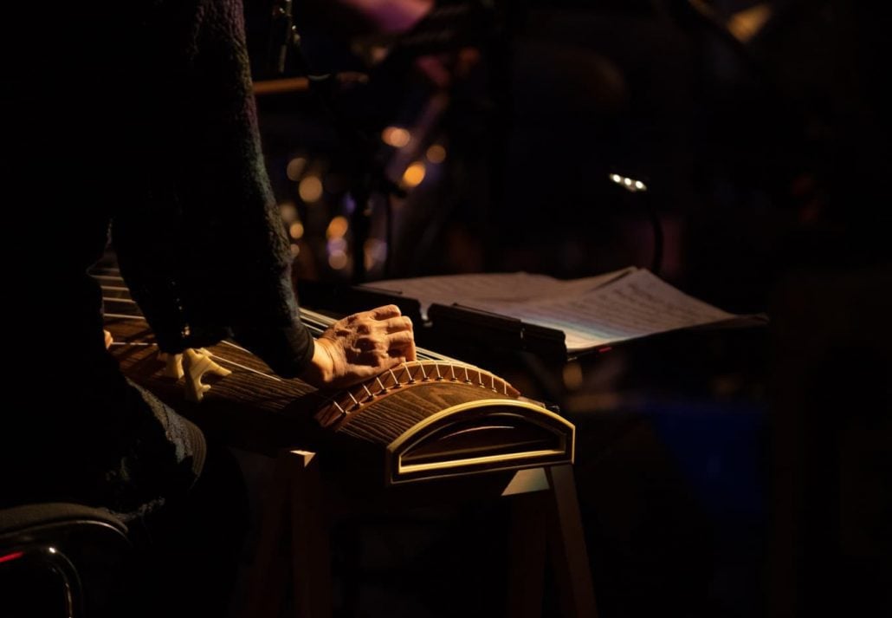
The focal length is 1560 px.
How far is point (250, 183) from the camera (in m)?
1.831
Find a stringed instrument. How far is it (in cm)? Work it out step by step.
Pixel: (358, 415)
Edge pixels: (112, 351), (572, 451)
Apparent size = sqrt((572 - 112)^2 + (451 - 351)^2) = 471 px
Physical size: about 60.7 cm
Distance from the camera = focal length * physical size / apparent size = 1560 * 60.7 / 471 = 201.0 cm
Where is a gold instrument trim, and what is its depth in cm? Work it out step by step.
Pixel: (485, 460)
Edge pixels: (385, 454), (572, 430)
Apparent size = sqrt((572 - 385)^2 + (454 - 430)^2) = 189 px
Physical size: about 23.4 cm
Distance from the camera = focal length * physical size / apparent size = 1560 * 23.4 / 189 = 193.1 cm
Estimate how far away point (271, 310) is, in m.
1.864
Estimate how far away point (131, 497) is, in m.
1.904
